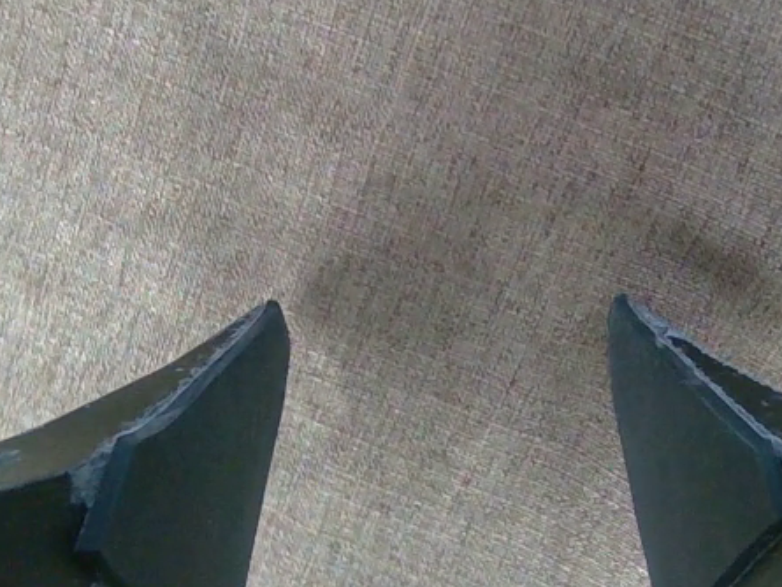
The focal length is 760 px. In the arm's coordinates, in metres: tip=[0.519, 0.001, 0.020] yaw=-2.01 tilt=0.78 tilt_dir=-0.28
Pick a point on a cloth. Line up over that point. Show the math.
Cloth: pixel (424, 72)
Going straight down, the gripper lands at: (453, 309)
Offset right in the picture ≈ -0.006 m
Offset up in the picture ≈ 0.048 m
Picture right, in the arm's axes = (cos(yaw), sin(yaw)) = (cos(-2.01), sin(-2.01)) = (-0.425, -0.905)
Picture up, in the arm's axes = (-sin(yaw), cos(yaw)) = (0.905, -0.425)
Move = offset right × picture right + offset up × picture up = -0.006 × (-0.425, -0.905) + 0.048 × (0.905, -0.425) = (0.046, -0.015) m
Goal = tip + move = (0.519, 0.001) + (0.046, -0.015) = (0.565, -0.014) m
Length of the move = √(0.046² + (-0.015)²) = 0.048 m
Lined up before the move (within 0.02 m)? 0.048 ≥ 0.02, so no
